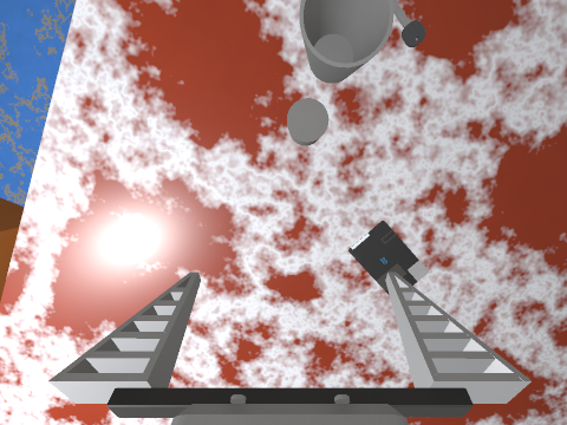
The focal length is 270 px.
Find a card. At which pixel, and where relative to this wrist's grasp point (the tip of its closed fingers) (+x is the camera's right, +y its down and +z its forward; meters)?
(386,256), offset (0.115, 0.018, 0.168)

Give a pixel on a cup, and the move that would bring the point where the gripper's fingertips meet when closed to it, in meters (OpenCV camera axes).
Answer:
(343, 34), offset (0.053, -0.208, 0.121)

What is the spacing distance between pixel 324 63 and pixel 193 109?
153 mm

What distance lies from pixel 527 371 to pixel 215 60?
1.721 feet

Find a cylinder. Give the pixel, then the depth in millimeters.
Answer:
(307,121), 228 millimeters

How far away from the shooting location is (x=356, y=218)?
0.30m

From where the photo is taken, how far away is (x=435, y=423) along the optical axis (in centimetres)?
35.1

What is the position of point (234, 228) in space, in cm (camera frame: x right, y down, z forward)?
(-5.5, 1.8, 31.4)

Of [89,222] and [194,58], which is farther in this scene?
[89,222]

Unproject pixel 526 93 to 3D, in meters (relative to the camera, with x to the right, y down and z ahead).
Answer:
(0.254, -0.124, 0.271)

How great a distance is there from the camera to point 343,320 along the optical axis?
33.0 cm

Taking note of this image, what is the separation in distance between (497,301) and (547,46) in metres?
0.28

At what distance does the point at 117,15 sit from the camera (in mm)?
279

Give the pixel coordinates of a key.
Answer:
(409, 27)

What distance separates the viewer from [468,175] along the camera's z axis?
289 mm

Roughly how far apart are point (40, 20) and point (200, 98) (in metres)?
1.18

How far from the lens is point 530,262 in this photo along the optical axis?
304 millimetres

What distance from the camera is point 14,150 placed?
1.10 meters

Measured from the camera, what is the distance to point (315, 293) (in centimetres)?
32.5

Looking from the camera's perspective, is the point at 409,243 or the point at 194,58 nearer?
the point at 194,58
